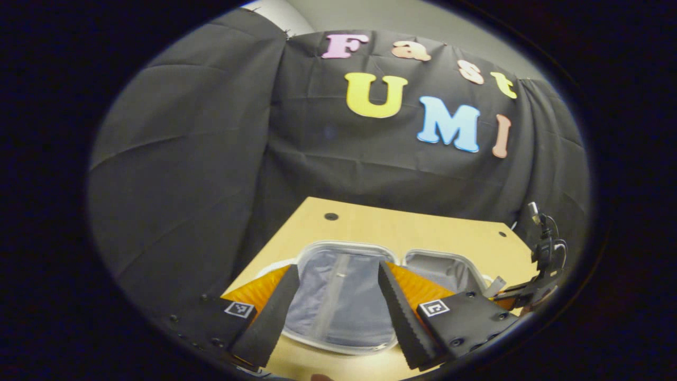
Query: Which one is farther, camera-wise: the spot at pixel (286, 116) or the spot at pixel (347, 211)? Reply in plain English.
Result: The spot at pixel (286, 116) lies farther out.
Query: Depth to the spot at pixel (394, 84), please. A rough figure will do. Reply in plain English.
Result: Estimated at 754 mm.
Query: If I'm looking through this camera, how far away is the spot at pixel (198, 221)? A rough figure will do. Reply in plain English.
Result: Looks like 617 mm.
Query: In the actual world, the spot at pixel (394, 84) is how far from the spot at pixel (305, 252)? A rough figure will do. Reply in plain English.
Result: About 1047 mm, straight-line.
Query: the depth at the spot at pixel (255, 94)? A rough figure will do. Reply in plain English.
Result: Somewhere near 813 mm.
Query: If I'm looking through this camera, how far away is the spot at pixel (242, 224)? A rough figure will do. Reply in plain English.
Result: The spot at pixel (242, 224) sits about 1019 mm away.
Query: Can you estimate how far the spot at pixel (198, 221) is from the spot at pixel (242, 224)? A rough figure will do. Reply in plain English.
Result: Just about 412 mm.
